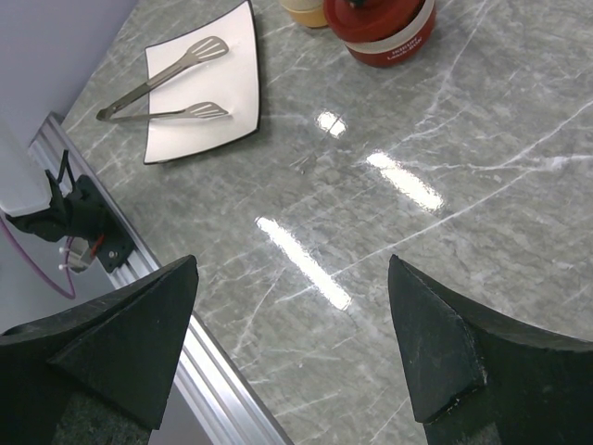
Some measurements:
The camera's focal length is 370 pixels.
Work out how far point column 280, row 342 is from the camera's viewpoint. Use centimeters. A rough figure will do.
47 centimeters.
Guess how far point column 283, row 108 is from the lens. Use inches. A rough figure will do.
It's 20 inches away.
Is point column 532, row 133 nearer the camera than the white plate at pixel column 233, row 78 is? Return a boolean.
True
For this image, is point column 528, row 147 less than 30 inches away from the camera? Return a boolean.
True
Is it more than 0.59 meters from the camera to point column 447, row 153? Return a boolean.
False
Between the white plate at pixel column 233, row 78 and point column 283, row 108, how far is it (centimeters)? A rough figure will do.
It comes to 10 centimeters.
